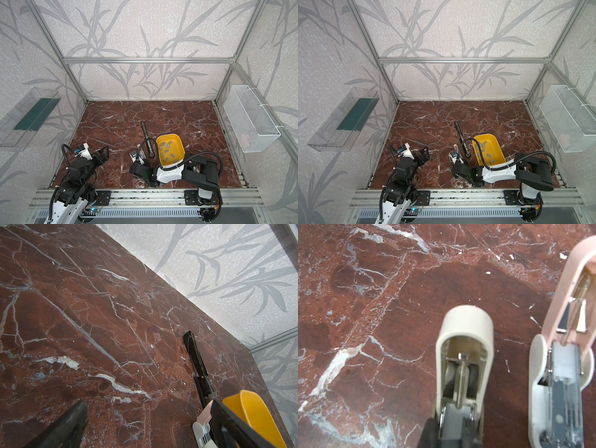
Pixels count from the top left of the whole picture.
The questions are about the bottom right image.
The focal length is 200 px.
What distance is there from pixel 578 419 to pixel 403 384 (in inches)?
4.09

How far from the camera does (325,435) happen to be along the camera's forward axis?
5.30 inches

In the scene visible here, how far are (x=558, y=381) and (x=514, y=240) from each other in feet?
0.385

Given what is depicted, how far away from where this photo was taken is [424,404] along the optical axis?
0.137 metres

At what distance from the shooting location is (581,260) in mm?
87

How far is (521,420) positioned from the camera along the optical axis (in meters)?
0.130

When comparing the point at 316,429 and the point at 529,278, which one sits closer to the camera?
the point at 316,429

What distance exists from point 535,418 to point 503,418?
1.9 cm

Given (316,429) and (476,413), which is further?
(316,429)

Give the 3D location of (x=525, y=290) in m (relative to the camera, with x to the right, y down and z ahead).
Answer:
(0.061, -0.034, 0.157)

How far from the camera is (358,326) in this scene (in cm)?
15.6

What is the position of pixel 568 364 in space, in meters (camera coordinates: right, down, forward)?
(0.069, 0.014, 0.118)

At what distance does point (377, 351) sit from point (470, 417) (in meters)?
0.085

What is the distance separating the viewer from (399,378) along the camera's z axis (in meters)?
0.142

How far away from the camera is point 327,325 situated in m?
0.158

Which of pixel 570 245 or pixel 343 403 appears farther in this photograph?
pixel 570 245

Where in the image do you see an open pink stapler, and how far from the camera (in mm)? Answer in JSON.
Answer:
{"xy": [586, 292], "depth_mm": 100}

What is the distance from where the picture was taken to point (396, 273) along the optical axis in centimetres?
16.9
